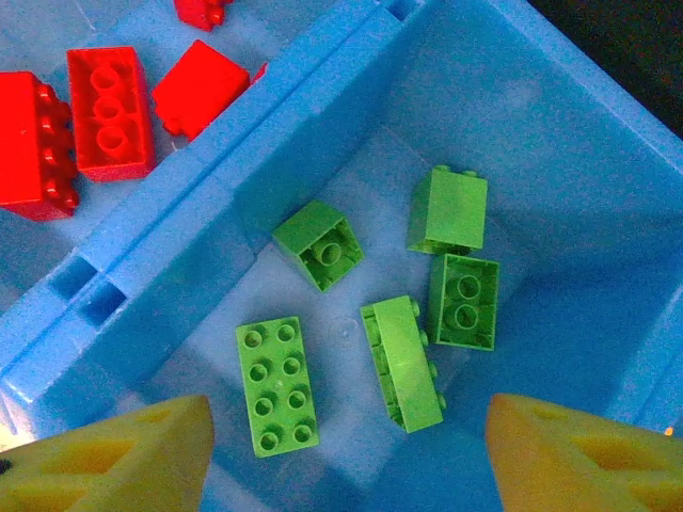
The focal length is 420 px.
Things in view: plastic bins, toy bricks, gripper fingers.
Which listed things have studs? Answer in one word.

Bricks

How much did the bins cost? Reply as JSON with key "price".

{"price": "can't tell from the photo"}

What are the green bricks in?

A blue plastic bin

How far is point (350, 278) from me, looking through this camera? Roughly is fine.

23 centimetres.

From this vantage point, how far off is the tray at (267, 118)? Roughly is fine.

13 centimetres.

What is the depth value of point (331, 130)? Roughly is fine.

16 centimetres.

